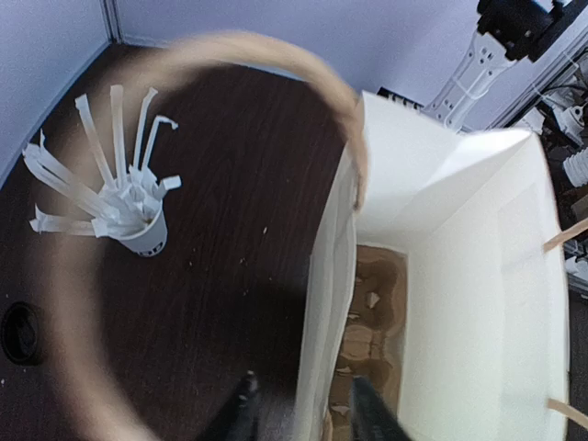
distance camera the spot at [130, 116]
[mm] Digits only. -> 505
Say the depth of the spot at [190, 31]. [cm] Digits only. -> 59.9
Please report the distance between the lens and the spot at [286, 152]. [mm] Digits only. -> 544
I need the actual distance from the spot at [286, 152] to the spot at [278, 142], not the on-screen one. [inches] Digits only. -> 0.9
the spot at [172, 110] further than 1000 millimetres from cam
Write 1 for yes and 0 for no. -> 0
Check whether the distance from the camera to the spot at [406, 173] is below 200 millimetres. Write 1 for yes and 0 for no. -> 0
